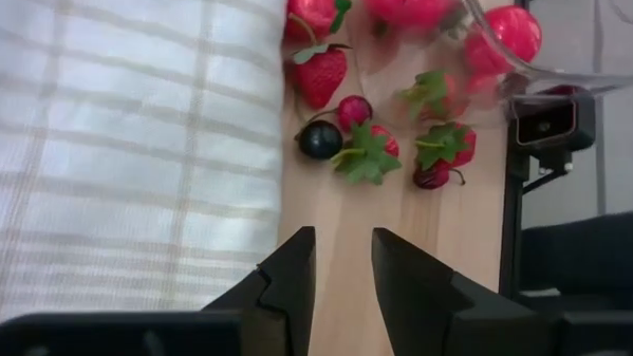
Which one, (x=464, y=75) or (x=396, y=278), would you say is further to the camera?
(x=464, y=75)

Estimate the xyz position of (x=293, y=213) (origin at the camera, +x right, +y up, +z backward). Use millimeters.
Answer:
(-14, -21, -204)

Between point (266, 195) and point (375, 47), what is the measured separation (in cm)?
14.7

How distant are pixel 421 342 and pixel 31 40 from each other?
0.182 meters

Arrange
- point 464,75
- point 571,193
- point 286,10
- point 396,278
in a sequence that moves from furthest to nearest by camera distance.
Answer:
point 571,193 → point 464,75 → point 286,10 → point 396,278

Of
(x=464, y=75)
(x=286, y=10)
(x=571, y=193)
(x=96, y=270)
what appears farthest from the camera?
(x=571, y=193)

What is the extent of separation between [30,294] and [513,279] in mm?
297

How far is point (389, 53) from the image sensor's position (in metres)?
0.255

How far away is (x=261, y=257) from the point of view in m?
0.169

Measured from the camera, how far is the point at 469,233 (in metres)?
0.255

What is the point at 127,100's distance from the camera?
0.152 metres

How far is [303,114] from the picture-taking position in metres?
0.218

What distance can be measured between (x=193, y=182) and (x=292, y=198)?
0.063m

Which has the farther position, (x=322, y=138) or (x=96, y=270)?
(x=322, y=138)

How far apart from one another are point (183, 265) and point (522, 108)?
276mm

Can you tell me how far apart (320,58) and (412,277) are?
0.155m

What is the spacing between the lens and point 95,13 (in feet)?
0.493

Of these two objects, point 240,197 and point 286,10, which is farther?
point 286,10

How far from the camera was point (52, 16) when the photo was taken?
144 mm

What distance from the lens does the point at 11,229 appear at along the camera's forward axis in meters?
0.132

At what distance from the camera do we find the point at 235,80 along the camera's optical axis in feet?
0.560

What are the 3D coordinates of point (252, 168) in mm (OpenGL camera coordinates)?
(-33, 5, -173)

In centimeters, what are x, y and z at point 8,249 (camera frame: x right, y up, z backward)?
(-12.0, -2.8, -13.1)
